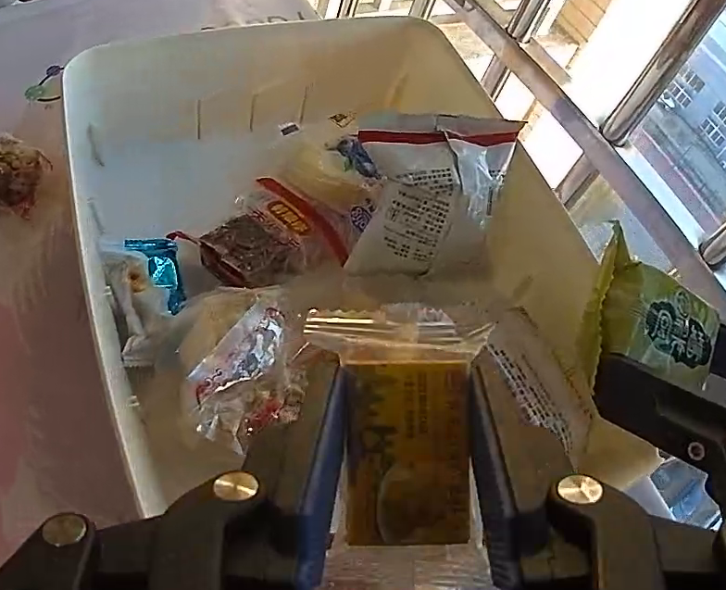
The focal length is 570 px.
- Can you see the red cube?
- no
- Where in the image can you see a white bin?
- column 254, row 65
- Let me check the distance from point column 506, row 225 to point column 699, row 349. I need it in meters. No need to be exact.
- The estimated distance from point column 699, row 349 to point column 506, row 225 is 0.19 metres.
